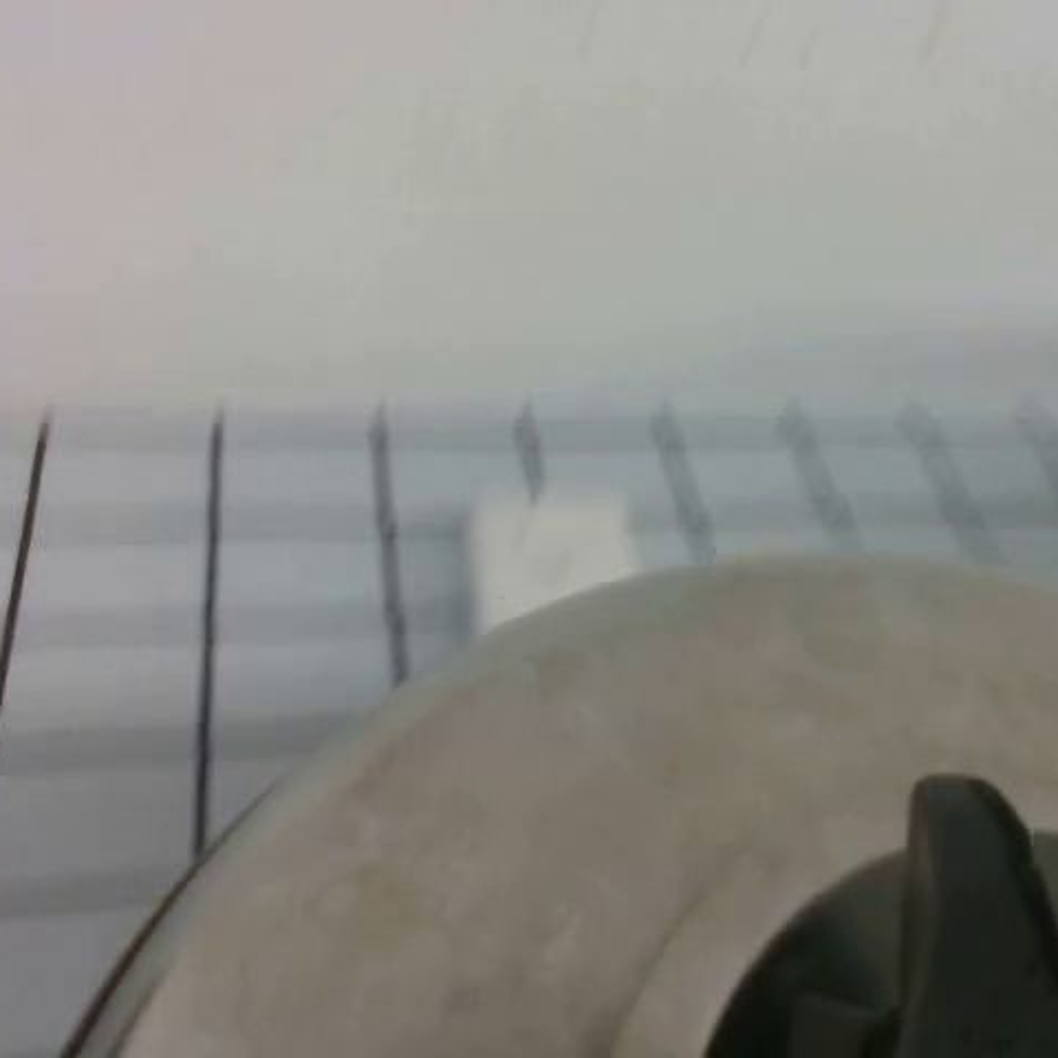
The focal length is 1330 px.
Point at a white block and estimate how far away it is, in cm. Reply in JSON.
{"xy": [560, 545], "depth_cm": 36.6}
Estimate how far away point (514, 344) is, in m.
0.45
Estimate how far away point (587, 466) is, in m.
0.45
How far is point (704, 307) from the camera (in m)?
0.46
